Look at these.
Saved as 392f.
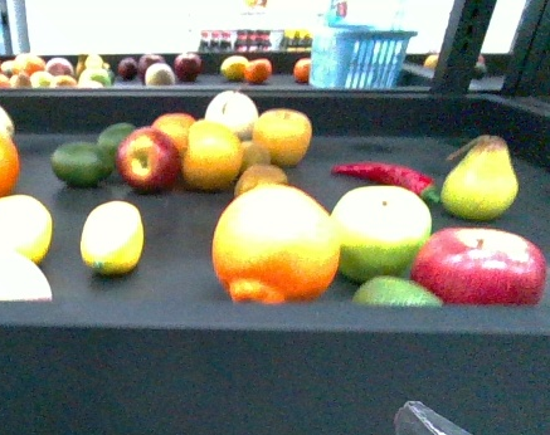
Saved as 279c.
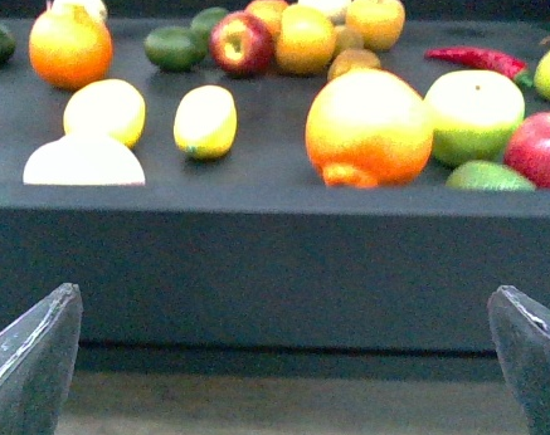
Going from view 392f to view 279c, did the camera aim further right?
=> no
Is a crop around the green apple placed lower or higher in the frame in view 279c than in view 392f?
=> higher
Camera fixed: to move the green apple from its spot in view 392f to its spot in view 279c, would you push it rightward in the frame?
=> yes
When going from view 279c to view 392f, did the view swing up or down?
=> up
